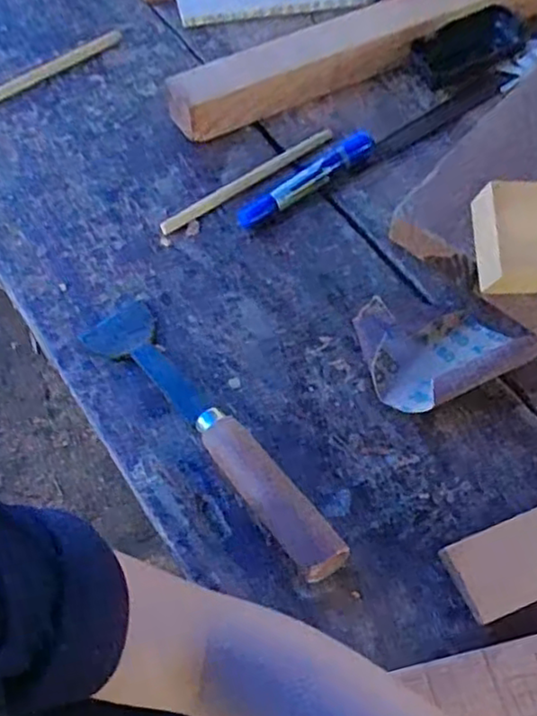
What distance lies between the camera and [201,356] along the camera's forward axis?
0.513 m

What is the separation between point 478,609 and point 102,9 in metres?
0.690

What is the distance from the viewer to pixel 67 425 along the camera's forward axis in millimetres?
1314

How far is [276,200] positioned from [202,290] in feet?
0.334

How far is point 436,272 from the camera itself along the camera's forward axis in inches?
21.73

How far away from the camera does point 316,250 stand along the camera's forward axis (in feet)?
1.842

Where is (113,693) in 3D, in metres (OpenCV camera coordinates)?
(-0.074, 0.160, 0.292)

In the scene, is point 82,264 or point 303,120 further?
point 303,120

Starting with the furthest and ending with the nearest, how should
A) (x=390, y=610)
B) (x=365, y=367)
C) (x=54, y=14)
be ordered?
(x=54, y=14), (x=365, y=367), (x=390, y=610)

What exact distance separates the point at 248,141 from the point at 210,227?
0.346 feet

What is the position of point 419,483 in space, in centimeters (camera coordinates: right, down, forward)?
(10.4, 8.8, 44.8)

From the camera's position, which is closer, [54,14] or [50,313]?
[50,313]

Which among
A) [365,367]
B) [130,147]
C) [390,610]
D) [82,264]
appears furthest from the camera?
[130,147]

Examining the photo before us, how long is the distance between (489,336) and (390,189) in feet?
0.521

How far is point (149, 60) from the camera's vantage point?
70.6cm

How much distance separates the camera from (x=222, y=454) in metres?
0.442

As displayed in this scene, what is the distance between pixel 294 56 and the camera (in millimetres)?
659

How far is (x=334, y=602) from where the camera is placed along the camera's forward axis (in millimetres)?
405

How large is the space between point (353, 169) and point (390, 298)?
0.140m

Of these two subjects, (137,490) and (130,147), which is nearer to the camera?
(137,490)

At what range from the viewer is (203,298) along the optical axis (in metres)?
0.540

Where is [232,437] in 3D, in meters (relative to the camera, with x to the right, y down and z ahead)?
(-0.024, 0.055, 0.439)

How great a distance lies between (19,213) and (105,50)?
0.678 ft
